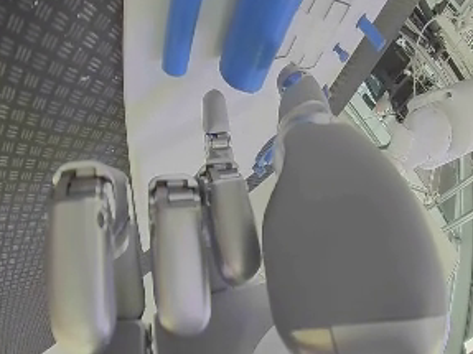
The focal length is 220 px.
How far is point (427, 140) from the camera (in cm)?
32.7
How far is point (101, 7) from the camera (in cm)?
7.4
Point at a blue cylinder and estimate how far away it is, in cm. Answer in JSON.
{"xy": [267, 0], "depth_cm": 10.4}
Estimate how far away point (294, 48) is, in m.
0.189
